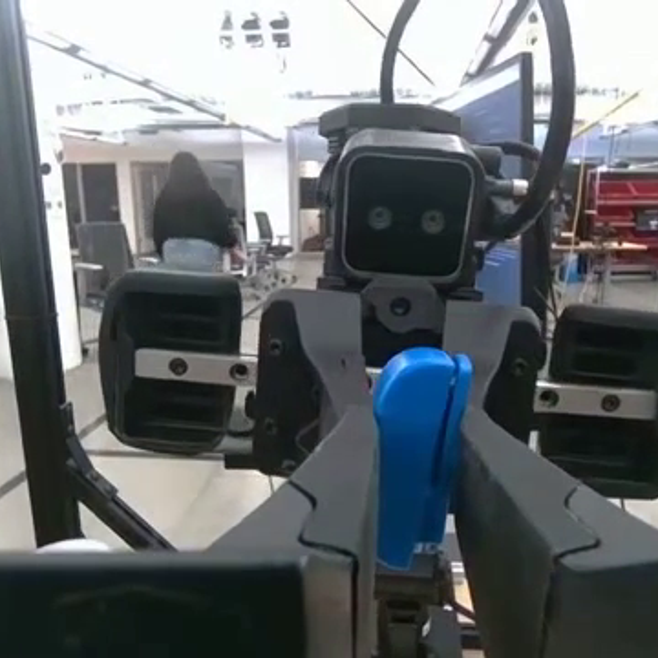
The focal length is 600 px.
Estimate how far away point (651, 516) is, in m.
2.610
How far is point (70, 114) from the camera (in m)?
5.189
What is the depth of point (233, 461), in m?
0.202
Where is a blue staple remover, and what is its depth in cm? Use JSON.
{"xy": [424, 381], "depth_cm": 10.1}
